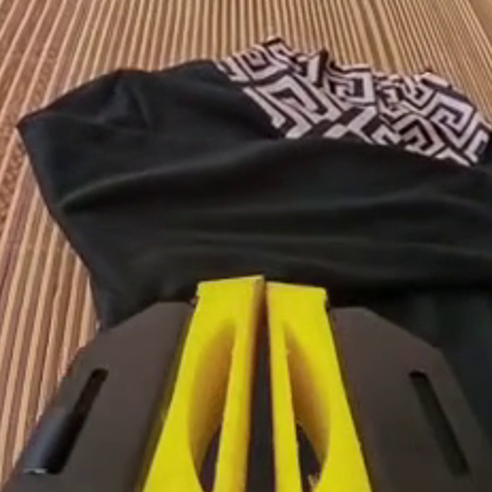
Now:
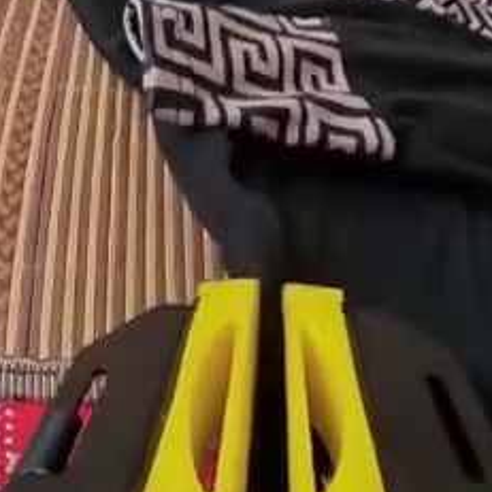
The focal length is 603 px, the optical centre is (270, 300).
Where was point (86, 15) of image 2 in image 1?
[42, 177]
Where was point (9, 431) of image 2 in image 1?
out of view
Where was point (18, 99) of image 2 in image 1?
out of view
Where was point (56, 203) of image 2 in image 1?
[1, 355]
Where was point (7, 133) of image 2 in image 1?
out of view
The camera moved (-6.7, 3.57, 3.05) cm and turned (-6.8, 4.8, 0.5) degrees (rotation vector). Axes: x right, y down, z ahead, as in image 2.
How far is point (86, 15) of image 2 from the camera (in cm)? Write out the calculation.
In image 1: (42, 177)
Lens distortion: too large to triangulate
Depth ≈ 28.1 cm
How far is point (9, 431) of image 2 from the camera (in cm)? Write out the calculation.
In image 1: out of view, so can't triangulate
Depth ≈ 19.7 cm
